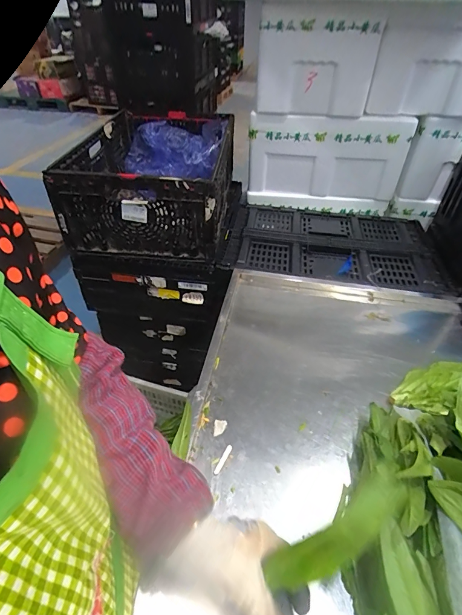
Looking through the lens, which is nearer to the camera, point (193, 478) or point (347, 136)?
point (193, 478)

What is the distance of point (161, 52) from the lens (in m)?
1.65

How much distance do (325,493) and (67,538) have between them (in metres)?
0.40

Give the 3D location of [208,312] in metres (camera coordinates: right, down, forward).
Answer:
(-0.064, 0.014, 0.976)

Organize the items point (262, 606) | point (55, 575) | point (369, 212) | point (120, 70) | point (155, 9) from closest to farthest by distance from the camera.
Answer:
point (55, 575), point (262, 606), point (369, 212), point (155, 9), point (120, 70)

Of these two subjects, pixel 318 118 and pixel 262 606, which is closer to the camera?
pixel 262 606

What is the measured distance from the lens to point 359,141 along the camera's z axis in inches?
40.04

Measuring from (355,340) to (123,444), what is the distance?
0.55m

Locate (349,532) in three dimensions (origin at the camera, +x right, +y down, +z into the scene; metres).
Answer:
(0.105, 0.200, 0.307)

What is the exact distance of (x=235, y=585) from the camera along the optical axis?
305mm

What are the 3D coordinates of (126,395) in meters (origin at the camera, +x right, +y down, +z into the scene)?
(-0.111, 0.094, 0.368)

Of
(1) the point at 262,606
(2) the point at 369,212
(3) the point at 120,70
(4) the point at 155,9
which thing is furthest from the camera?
(3) the point at 120,70

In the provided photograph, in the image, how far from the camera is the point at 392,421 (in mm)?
548

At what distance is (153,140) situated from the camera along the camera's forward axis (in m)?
1.17

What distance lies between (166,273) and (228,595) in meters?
0.73

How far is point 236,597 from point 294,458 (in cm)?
24.9

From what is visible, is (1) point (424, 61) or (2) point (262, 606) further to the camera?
(1) point (424, 61)

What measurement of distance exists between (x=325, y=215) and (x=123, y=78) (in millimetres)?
1364

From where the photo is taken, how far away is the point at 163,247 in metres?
0.90

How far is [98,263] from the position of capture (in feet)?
3.06

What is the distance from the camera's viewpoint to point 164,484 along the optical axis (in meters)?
0.34

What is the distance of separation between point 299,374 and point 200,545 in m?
0.38

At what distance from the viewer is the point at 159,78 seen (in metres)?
1.71
